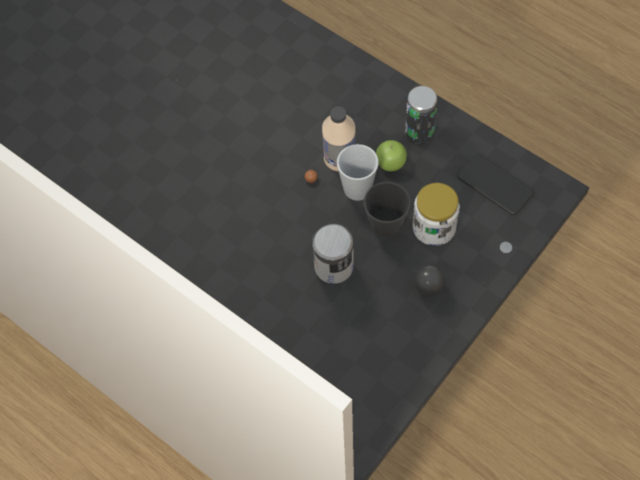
Work out how far the spot at pixel (488, 168) is from the camera's viewpoint. No need to be exact. Tell me briefly. Approximately 2.2 metres.
Depth to the spot at pixel (568, 318), please. No need to be exact. Tell me briefly. Around 2.9 metres.
Find the depth of the bottle at (337, 135). No need to be exact. Answer in a sentence. I'd estimate 2.1 metres.
I want to know how far the spot at pixel (244, 168) is from the bottle at (337, 135). No need to be exact. Tell me briefly. Somewhere around 0.2 metres.
I'd like to know which is nearer the camera: the spot at pixel (182, 461) or the jar at (421, 114). Answer in a sentence. The closer one is the jar at (421, 114).
How far is the can at (333, 254) located from the spot at pixel (182, 461)? No need to be exact. Answer in a sentence. It's about 0.9 metres.
